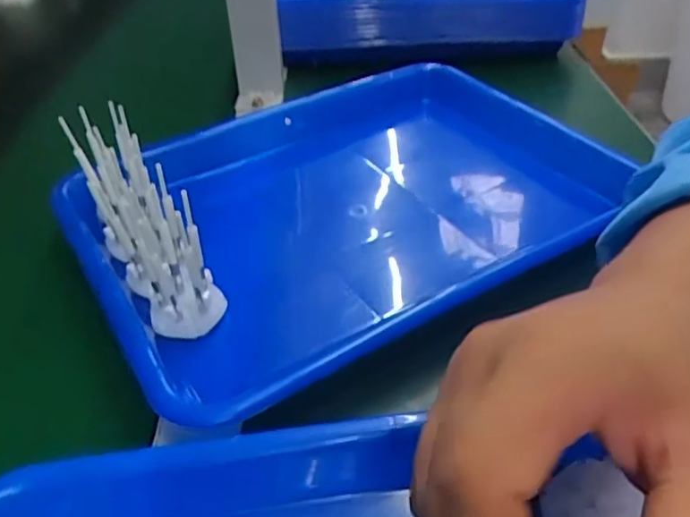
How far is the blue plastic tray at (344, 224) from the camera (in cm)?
41.2
